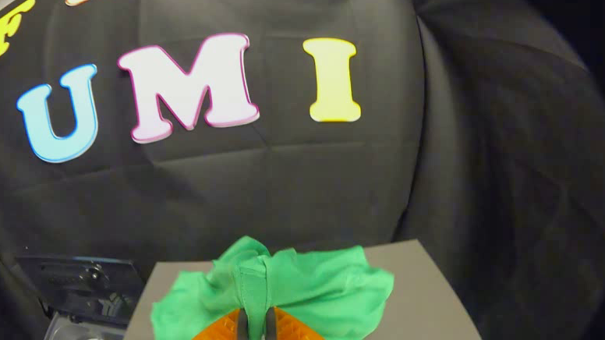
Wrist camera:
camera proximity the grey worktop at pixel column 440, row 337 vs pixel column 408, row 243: grey worktop at pixel column 440, row 337
